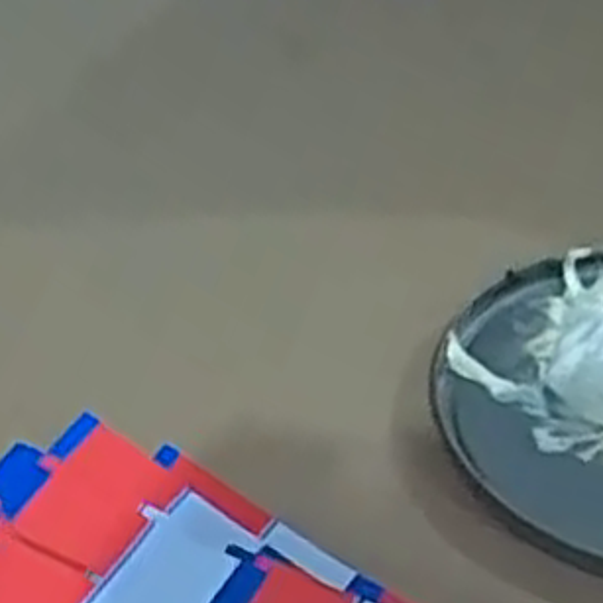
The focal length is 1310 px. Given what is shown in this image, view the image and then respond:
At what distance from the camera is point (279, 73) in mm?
852

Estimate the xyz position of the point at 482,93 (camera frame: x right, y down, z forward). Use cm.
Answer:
(13.9, -16.0, 101.0)

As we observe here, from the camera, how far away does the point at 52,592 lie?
437 mm

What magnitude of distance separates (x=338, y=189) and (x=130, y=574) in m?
0.670

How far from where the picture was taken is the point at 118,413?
0.518 metres

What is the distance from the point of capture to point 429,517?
0.472 m

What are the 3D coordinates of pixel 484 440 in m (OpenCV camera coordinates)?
(0.069, 0.053, 0.494)

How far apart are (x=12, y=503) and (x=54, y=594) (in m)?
0.045

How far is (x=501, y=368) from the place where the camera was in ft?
1.726

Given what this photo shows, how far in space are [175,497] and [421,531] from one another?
89mm

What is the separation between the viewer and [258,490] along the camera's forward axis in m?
0.478

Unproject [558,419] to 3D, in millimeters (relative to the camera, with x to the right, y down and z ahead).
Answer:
(99, 45, 506)

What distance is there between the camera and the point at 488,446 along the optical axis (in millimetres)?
494

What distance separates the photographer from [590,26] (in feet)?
2.979

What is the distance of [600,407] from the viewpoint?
1.649ft
